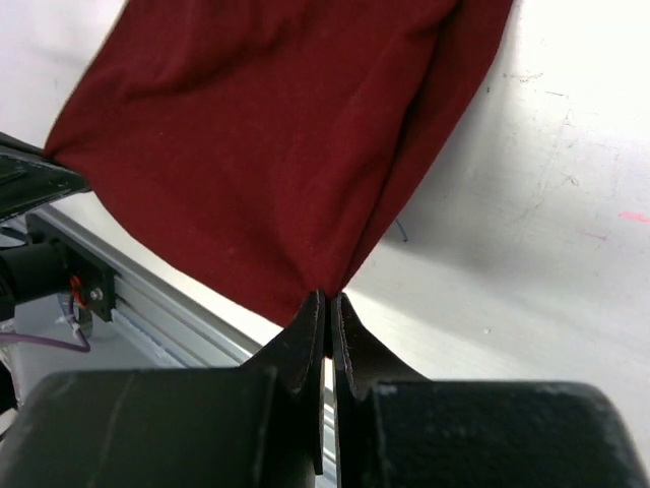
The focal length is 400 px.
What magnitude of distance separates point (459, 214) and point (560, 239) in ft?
0.150

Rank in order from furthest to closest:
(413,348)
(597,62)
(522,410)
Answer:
(413,348), (597,62), (522,410)

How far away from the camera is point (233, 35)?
0.223 metres

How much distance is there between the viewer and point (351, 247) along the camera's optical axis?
0.589 ft

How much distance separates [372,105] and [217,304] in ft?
0.722

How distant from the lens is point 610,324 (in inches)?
6.76

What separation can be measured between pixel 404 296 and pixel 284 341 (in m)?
0.144

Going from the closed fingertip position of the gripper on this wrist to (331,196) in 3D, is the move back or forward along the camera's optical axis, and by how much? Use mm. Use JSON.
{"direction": "forward", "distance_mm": 42}

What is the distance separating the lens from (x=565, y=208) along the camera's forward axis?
0.170 meters

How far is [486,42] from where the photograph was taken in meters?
0.168

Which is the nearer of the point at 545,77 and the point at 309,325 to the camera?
the point at 309,325

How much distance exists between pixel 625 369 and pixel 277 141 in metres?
0.204

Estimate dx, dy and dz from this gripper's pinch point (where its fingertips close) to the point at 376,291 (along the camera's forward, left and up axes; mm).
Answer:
(89, -27, -6)

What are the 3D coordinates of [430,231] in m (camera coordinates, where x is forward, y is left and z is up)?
(0.208, -0.050, 0.010)

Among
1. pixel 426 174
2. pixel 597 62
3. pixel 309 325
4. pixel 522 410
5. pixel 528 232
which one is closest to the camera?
pixel 522 410

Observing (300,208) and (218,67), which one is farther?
(218,67)

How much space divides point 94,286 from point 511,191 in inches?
17.26

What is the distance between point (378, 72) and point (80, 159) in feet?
0.681

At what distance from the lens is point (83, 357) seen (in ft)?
1.801

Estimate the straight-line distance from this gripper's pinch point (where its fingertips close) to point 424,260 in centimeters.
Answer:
8.3

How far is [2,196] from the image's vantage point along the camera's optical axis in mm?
258

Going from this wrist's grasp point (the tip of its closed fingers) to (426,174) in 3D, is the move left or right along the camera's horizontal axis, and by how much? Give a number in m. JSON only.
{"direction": "right", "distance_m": 0.048}

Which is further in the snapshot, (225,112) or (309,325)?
(225,112)

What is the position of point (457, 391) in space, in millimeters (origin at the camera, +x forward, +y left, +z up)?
(33, -10, -12)

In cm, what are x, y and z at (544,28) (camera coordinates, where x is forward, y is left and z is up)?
(15.7, -8.4, 8.8)

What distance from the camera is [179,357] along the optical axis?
39.1 centimetres

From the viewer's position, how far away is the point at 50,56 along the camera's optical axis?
1.281 feet
